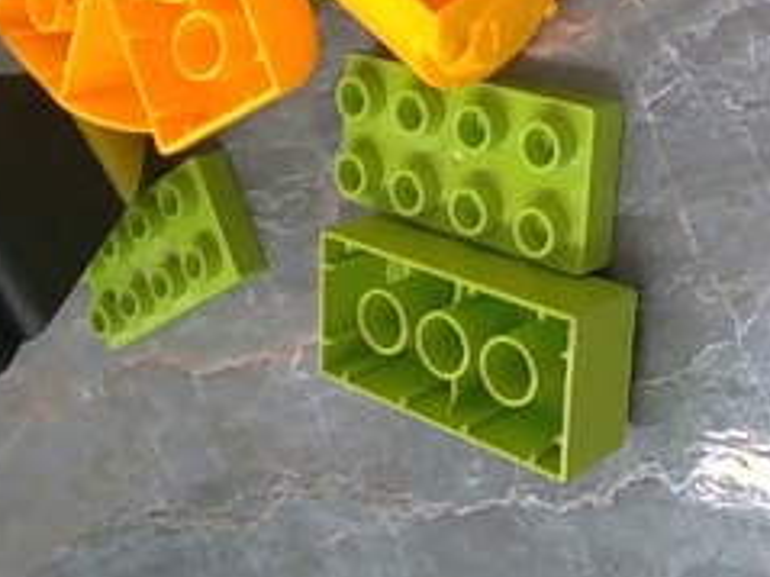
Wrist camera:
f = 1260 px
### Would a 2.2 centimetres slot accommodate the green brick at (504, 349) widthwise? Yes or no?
No

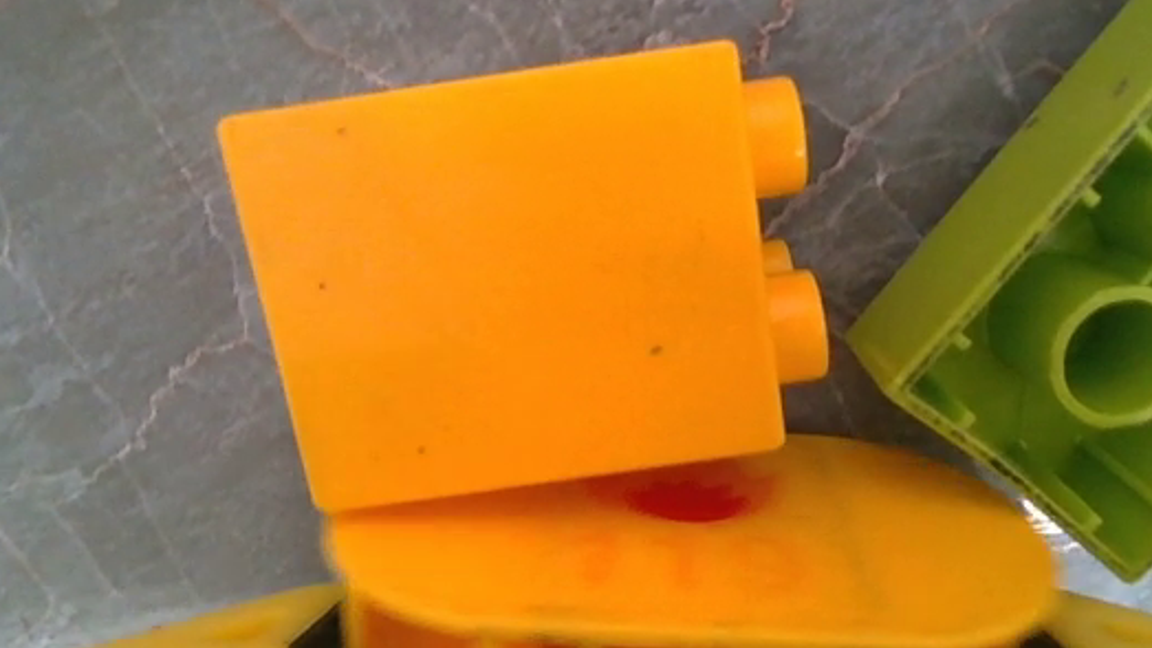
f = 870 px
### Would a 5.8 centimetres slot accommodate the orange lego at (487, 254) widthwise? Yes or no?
Yes

